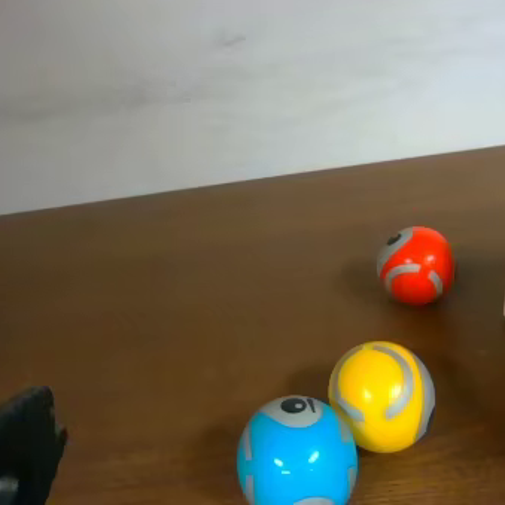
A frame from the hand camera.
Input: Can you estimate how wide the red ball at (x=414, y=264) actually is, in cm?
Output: 5 cm.
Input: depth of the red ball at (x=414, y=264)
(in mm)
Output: 349 mm.
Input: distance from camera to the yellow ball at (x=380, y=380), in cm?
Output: 25 cm.
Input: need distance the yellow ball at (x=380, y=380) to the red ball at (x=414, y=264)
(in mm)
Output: 120 mm.
